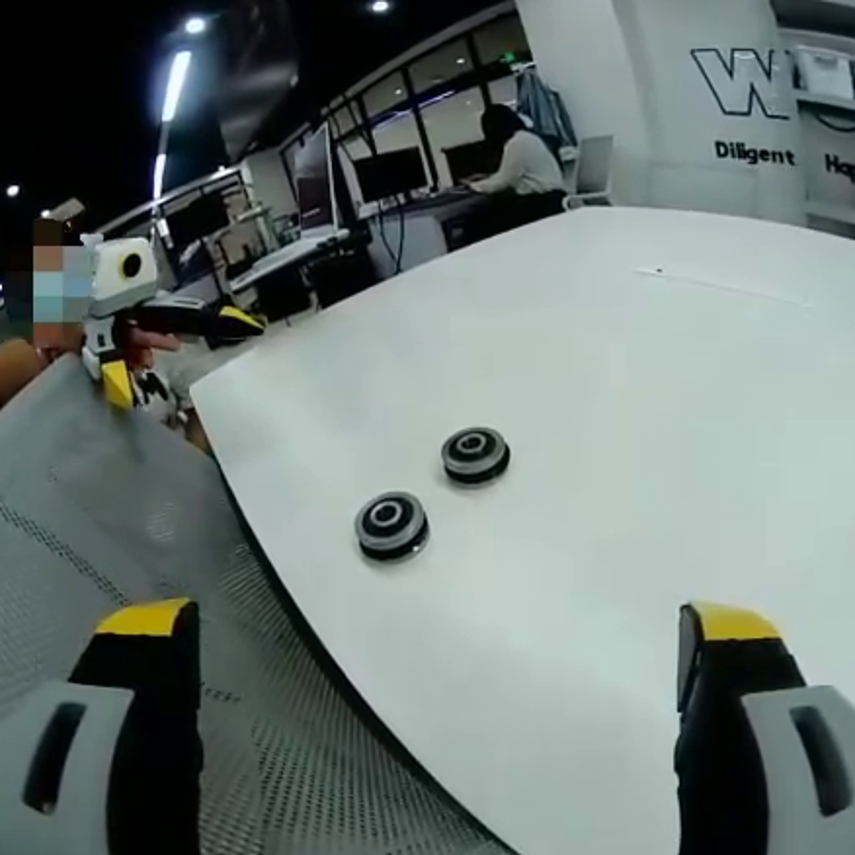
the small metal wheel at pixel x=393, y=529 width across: 1.6 inches.
